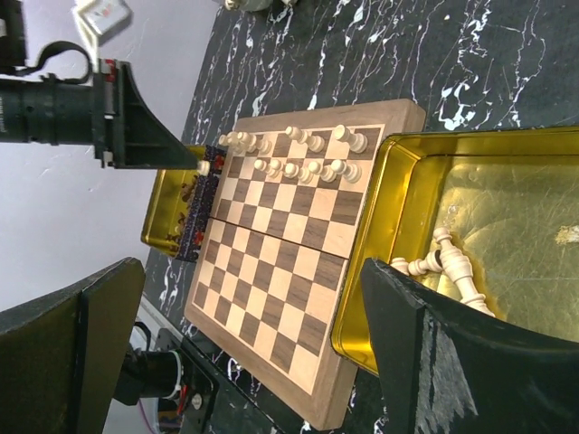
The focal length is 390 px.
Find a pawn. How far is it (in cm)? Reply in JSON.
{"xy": [345, 169], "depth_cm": 33.6}
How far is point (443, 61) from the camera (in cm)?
33.3
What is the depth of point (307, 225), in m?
0.386
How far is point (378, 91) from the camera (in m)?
0.386
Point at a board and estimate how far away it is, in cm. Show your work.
Position in the image: (281, 231)
Edge pixels: (259, 380), (332, 108)
Size in the image = sqrt((332 - 259)**2 + (380 - 108)**2) = 282 px
Physical size ~ 28.4 cm
Depth = focal length * physical size / size in the image = 390 * 28.4 / 282 = 39.3 cm
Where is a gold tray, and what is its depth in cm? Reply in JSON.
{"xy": [516, 187], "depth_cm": 26.2}
